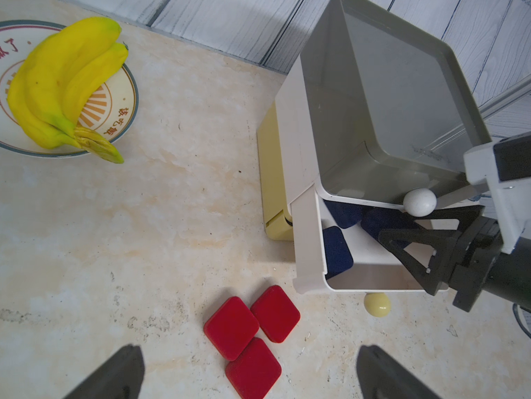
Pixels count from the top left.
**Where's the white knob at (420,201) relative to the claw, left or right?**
right

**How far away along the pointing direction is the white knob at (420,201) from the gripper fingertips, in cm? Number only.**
15.9

